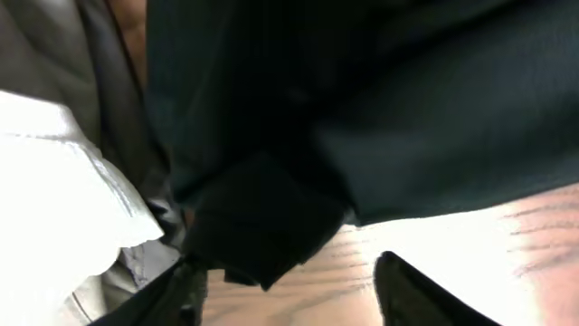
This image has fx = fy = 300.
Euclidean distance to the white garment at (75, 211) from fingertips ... 3.8 inches
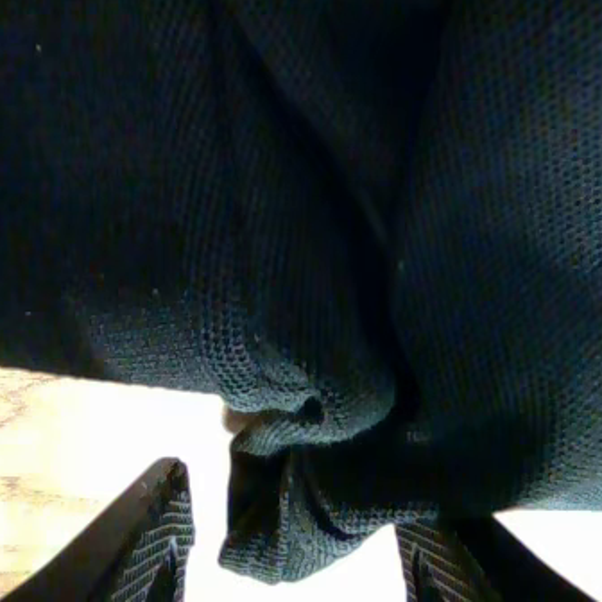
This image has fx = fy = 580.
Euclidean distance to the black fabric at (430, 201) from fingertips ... 2.2 inches
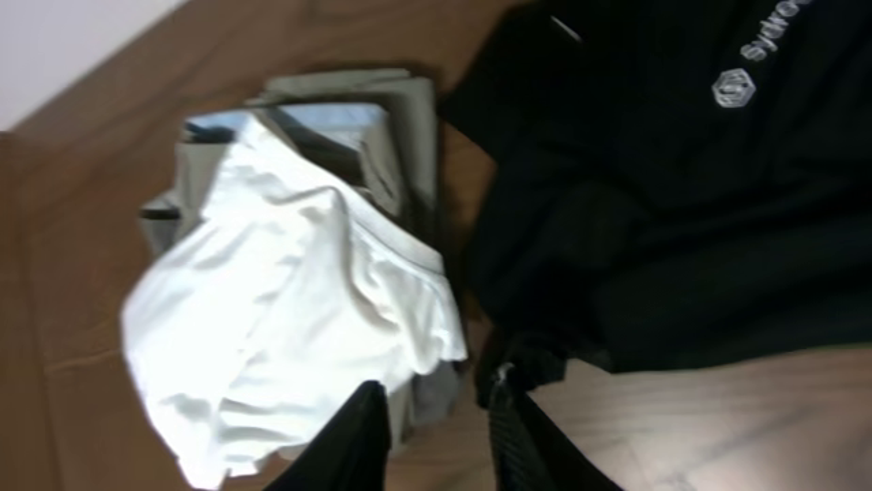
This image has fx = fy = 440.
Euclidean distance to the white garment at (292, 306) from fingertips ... 8.7 inches
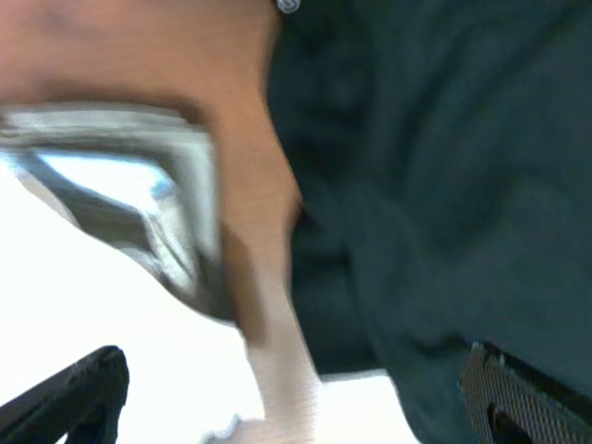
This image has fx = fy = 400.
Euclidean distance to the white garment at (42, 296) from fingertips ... 8.9 inches
